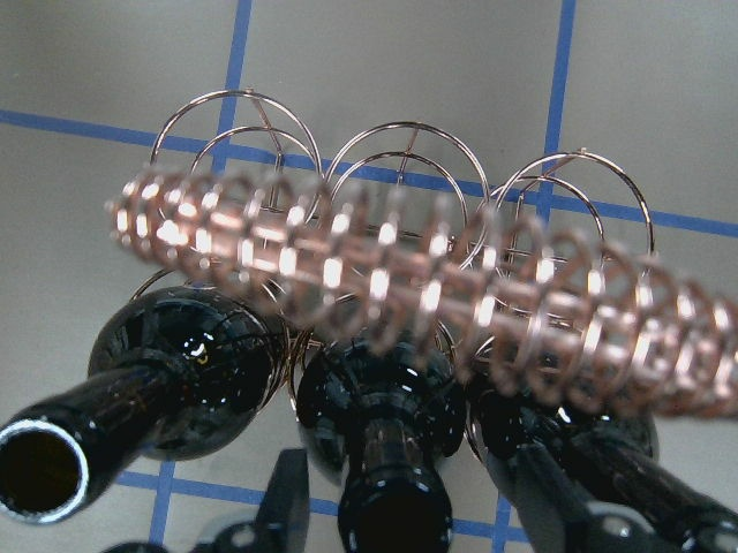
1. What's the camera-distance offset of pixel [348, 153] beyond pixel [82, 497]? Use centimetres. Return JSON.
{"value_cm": 26.0}
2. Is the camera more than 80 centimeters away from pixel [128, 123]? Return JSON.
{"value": false}
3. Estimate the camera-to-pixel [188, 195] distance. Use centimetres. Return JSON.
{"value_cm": 6.5}
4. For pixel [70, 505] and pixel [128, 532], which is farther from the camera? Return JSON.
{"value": "pixel [128, 532]"}
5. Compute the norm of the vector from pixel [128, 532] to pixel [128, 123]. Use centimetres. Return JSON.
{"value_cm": 28.8}
